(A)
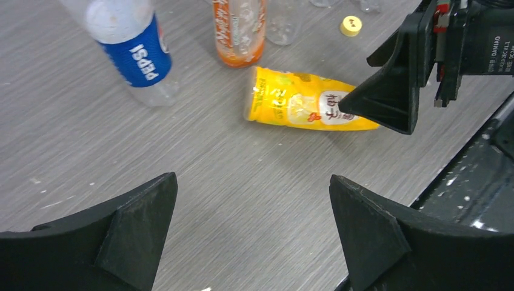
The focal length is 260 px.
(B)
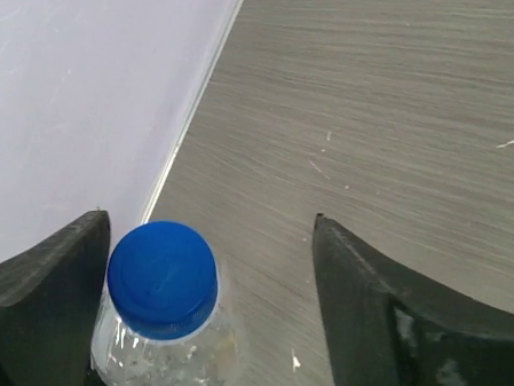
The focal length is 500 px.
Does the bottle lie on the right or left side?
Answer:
Left.
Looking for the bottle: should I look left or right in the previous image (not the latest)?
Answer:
Left.
